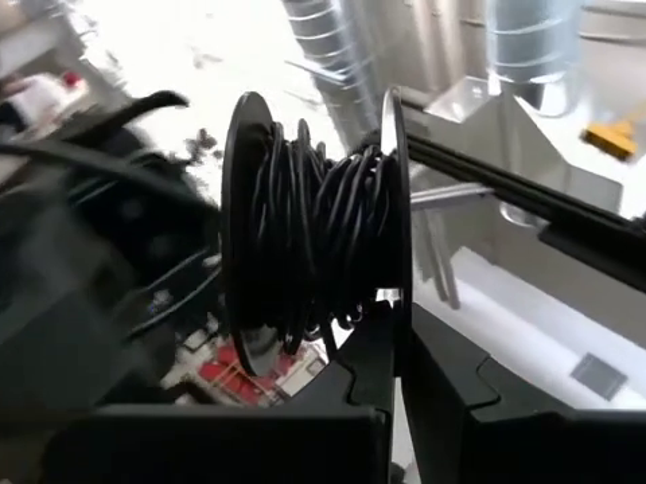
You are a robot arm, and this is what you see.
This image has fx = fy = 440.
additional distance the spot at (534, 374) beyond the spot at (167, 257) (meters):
2.9
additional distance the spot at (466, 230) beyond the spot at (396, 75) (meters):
0.7
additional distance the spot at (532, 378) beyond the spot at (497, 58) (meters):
1.5
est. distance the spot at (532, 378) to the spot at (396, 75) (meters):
2.4
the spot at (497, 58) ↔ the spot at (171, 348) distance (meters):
1.7
